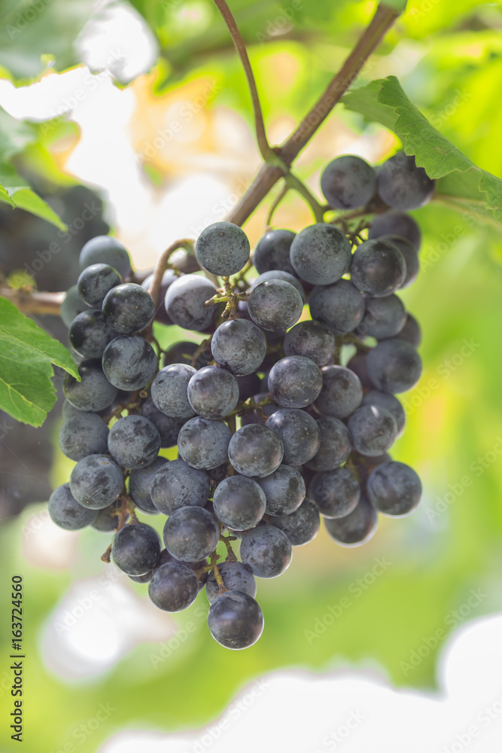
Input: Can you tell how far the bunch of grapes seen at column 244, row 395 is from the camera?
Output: In camera coordinates, the bunch of grapes seen at column 244, row 395 has a depth of 26.3 centimeters.
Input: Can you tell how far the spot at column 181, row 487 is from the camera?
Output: In camera coordinates, the spot at column 181, row 487 has a depth of 23.8 centimeters.
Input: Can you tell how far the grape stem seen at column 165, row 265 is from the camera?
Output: In camera coordinates, the grape stem seen at column 165, row 265 has a depth of 27.3 centimeters.
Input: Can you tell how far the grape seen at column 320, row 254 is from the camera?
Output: In camera coordinates, the grape seen at column 320, row 254 has a depth of 25.7 centimeters.
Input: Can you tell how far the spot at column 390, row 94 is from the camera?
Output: In camera coordinates, the spot at column 390, row 94 has a depth of 26.7 centimeters.
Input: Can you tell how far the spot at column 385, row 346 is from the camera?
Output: In camera coordinates, the spot at column 385, row 346 has a depth of 28.5 centimeters.
